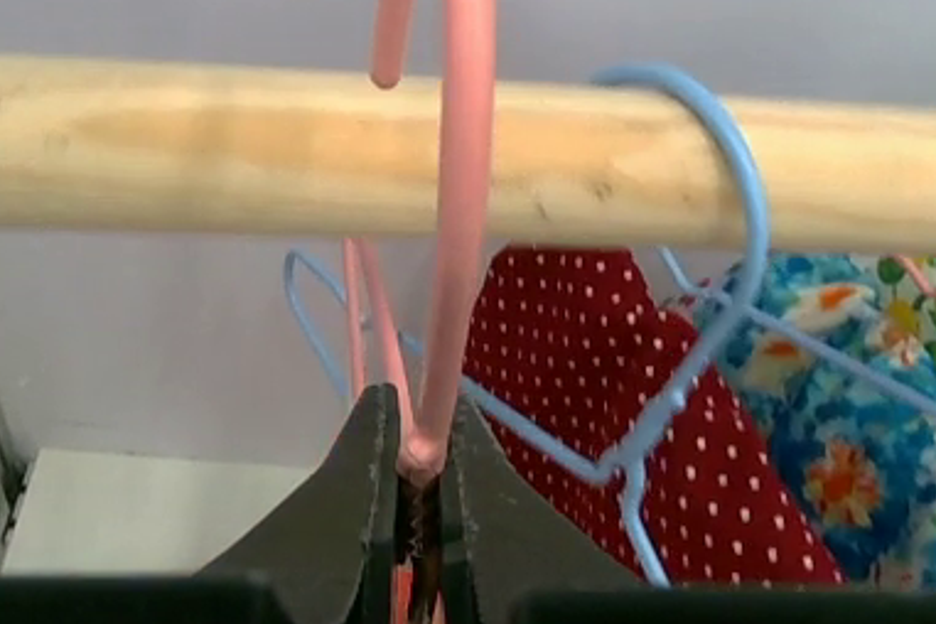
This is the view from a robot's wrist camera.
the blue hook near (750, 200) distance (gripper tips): 6 cm
